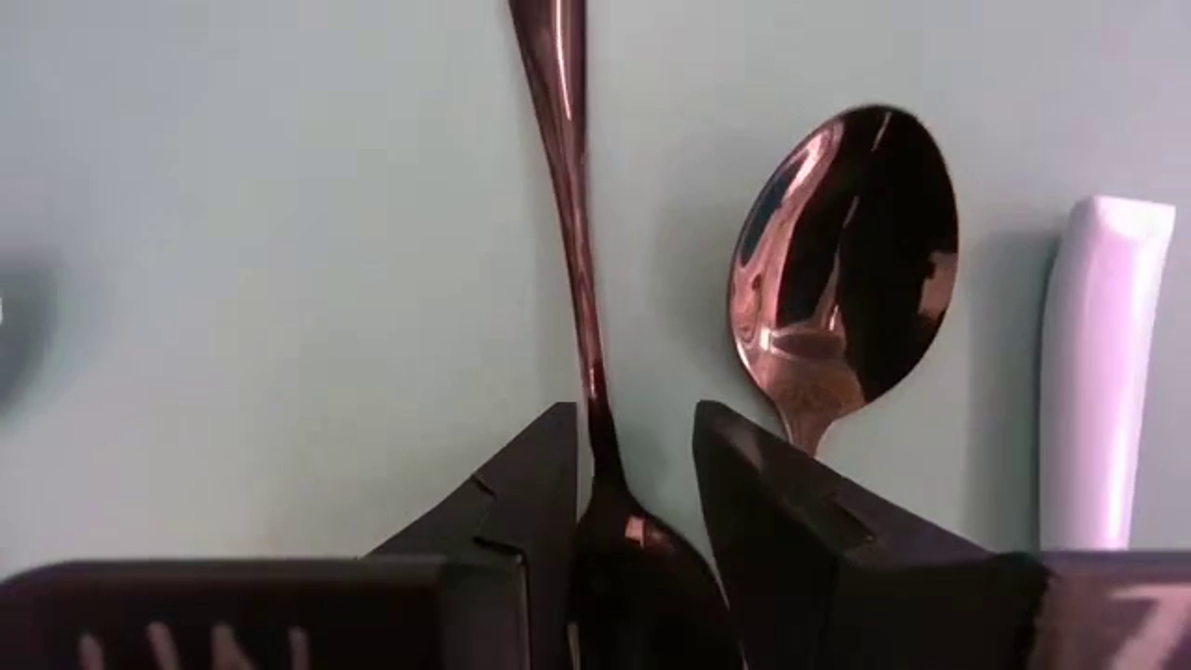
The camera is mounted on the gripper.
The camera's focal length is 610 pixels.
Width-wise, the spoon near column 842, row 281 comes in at 5 centimeters.
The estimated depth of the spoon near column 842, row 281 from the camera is 10 centimeters.
